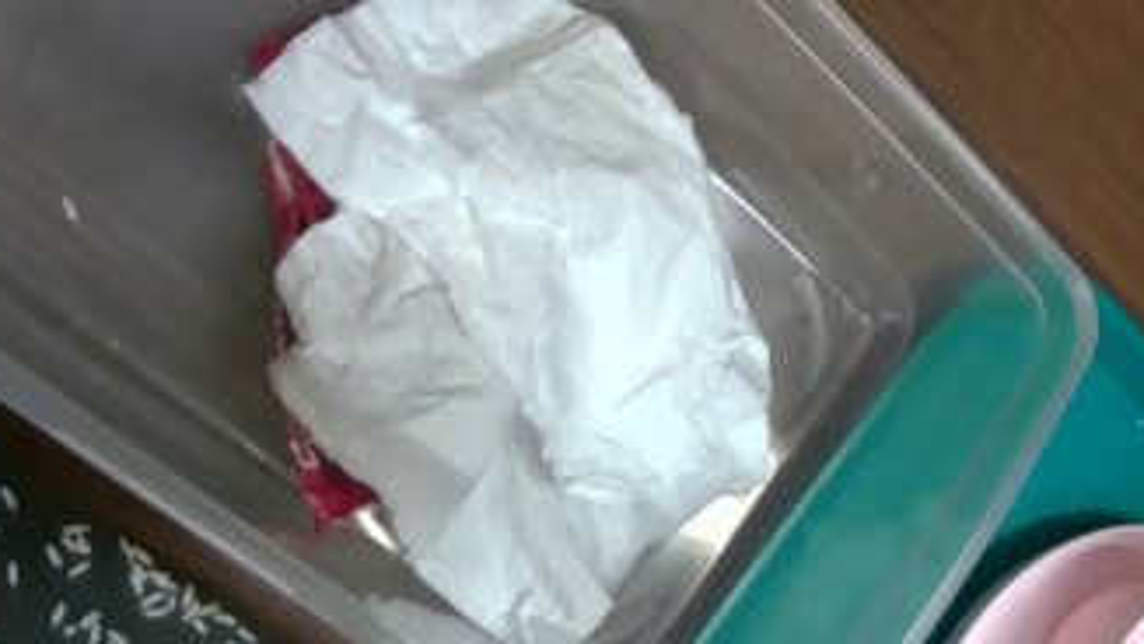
### how far away is the white napkin from the camera in this shot
I need it in inches. A rough figure will do. Return JSON.
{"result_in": 12}

### Tell me the width of the white napkin in the real world. I need it in inches. A rough figure will do. Return JSON.
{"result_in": 7}

